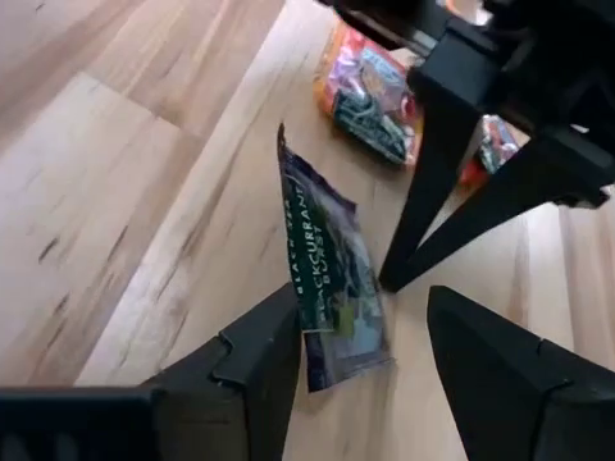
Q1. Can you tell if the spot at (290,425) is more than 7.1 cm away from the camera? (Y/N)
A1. Y

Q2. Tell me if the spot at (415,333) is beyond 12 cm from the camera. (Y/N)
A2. Y

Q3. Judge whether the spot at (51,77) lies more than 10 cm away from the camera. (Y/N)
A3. Y

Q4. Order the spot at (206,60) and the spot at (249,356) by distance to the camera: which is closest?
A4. The spot at (249,356) is closest.

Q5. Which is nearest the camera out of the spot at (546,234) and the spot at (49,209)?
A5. It looks like the spot at (49,209) is nearer.

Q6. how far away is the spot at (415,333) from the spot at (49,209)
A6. Somewhere around 13.3 cm.

